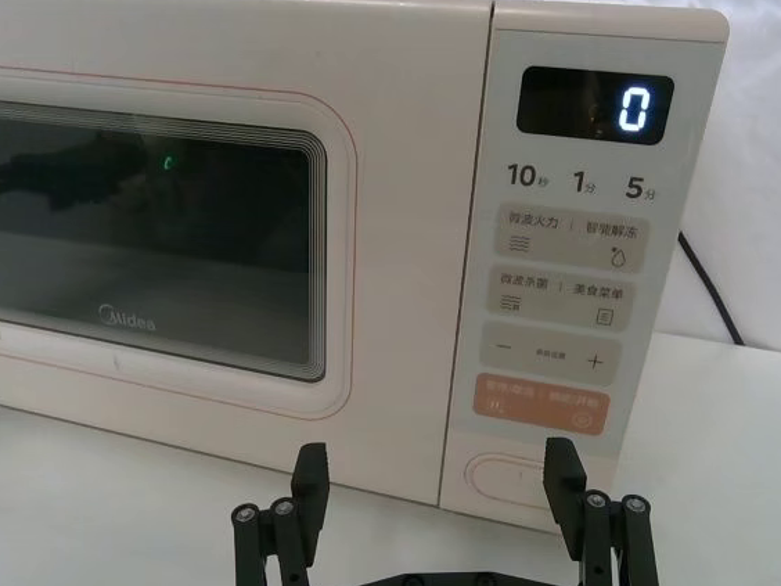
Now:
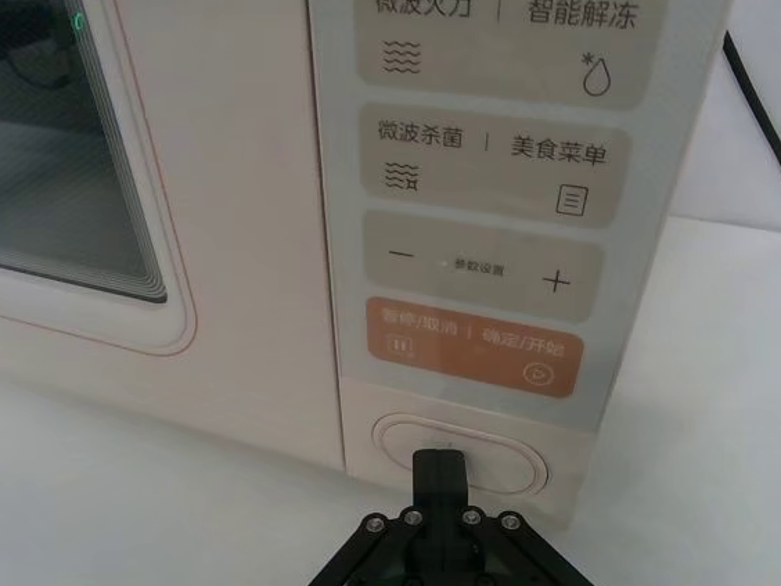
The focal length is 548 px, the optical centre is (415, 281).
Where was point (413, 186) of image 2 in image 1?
[516, 308]
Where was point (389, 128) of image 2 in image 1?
[507, 277]
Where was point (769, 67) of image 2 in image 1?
[694, 223]
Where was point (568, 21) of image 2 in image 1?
[605, 233]
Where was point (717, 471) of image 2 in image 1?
[689, 507]
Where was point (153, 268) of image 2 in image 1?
[318, 358]
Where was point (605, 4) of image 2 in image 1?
[622, 227]
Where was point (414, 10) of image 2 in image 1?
[528, 223]
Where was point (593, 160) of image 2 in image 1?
[616, 296]
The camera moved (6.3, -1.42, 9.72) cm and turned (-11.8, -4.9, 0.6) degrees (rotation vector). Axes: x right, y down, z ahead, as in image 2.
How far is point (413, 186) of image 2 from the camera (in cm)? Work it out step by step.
In image 1: (516, 308)
Lens distortion: small
Corrected for the turn = (516, 308) rotated by (11.8, 4.9, -0.6) degrees = (567, 192)
Disparity in x = 567 − 413 = 154 px
Pixels from centre = 567 − 415 = 152 px
Depth = (focal length × move right − pixels from centre × move ahead) / disparity = (548 × 6.3 − 152 × 9.72) / 154 = (3452.4 − 1477.44) / 154 = 1974.96 / 154 = 12.8 cm
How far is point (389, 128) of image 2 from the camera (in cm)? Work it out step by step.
In image 1: (507, 277)
Lens distortion: small
Corrected for the turn = (507, 277) rotated by (11.8, 4.9, -0.6) degrees = (558, 160)
Disparity in x = 558 − 389 = 169 px
Pixels from centre = 558 − 415 = 143 px
Depth = (focal length × move right − pixels from centre × move ahead) / disparity = (548 × 6.3 − 143 × 9.72) / 169 = (3452.4 − 1389.96) / 169 = 2062.44 / 169 = 12.2 cm
